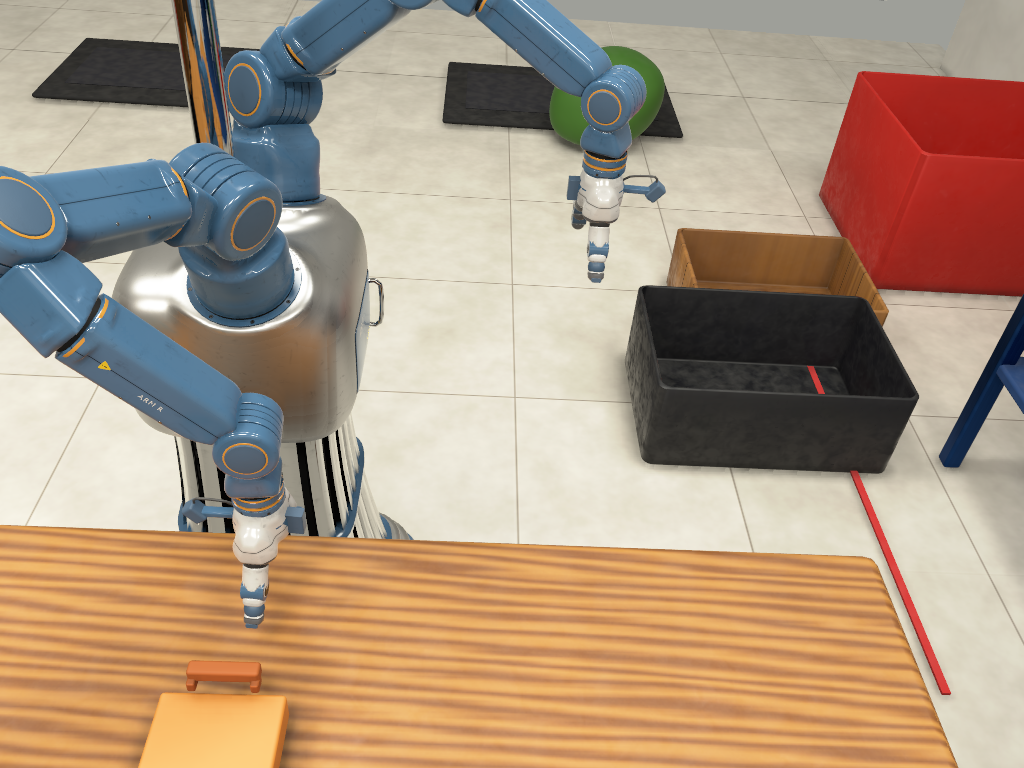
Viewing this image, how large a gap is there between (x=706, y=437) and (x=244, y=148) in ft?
4.98

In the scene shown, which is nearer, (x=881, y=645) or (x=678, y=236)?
(x=881, y=645)

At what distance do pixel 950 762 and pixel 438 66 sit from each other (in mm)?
4204

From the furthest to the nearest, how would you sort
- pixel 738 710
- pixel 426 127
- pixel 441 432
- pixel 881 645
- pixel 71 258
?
pixel 426 127 → pixel 441 432 → pixel 881 645 → pixel 738 710 → pixel 71 258

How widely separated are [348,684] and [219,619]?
0.631 feet

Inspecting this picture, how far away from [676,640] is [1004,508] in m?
1.75

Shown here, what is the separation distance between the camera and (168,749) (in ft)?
3.17

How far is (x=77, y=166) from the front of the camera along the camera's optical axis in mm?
3579

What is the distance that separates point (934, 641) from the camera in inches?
84.46

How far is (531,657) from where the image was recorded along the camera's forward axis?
1138mm

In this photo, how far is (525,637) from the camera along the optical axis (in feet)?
3.81

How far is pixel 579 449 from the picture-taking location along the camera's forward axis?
8.390ft

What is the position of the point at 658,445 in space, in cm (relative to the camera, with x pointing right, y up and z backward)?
(39.9, -16.8, -248.0)

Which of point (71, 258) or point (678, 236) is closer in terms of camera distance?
point (71, 258)

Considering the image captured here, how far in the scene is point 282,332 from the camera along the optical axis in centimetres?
125.7

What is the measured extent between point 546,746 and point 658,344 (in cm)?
192.4

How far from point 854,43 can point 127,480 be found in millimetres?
4810

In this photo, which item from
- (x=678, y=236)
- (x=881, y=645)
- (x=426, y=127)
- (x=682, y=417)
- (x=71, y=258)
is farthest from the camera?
(x=426, y=127)

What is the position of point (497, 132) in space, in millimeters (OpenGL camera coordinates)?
(-65, 1129, -4086)

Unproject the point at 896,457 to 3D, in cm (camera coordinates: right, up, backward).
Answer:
(110.9, -21.2, -262.6)

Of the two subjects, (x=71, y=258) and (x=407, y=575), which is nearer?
(x=71, y=258)

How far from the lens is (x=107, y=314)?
851mm

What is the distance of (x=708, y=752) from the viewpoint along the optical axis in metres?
1.06
